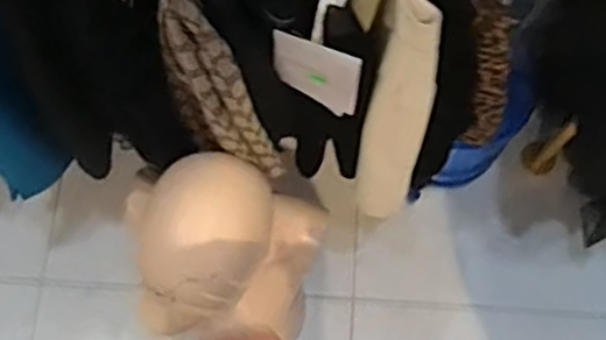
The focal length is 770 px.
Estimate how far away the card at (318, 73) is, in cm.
75.2
